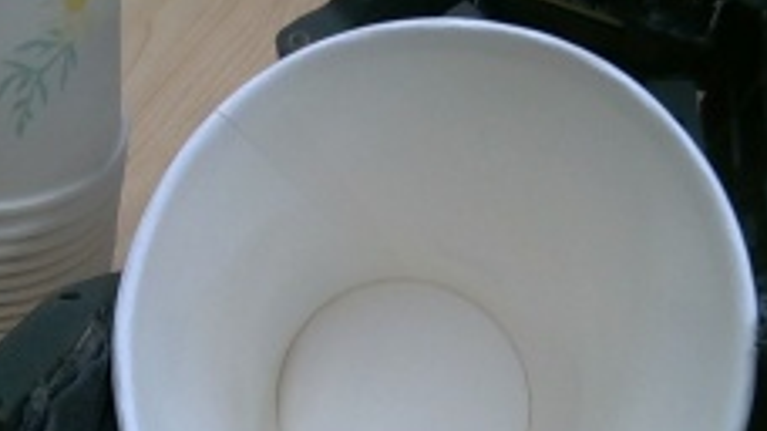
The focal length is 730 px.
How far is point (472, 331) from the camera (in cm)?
12.6
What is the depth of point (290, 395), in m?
0.13
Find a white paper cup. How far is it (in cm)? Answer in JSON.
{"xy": [432, 331], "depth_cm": 12.7}
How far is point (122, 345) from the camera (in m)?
0.08
